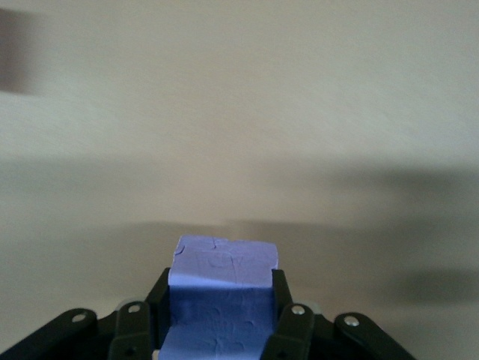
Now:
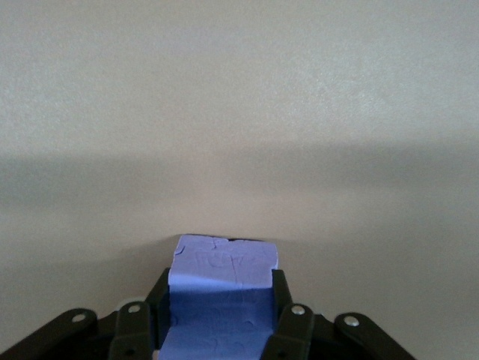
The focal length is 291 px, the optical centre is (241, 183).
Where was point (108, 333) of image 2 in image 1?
on the gripper
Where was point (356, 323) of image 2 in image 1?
on the gripper
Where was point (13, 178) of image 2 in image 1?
[244, 235]
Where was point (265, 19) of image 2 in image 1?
[408, 136]
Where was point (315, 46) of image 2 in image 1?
[438, 152]
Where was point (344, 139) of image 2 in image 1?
[453, 212]
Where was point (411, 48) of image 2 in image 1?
out of view
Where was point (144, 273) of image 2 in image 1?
[315, 298]
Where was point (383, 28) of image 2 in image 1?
out of view
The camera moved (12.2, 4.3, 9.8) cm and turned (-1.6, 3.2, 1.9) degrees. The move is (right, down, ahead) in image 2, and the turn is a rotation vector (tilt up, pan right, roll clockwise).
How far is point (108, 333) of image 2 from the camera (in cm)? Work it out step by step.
In image 1: it moves with the camera, so can't triangulate
Depth ≈ 10.7 cm
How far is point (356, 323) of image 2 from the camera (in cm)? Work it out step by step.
In image 1: it moves with the camera, so can't triangulate
Depth ≈ 10.5 cm
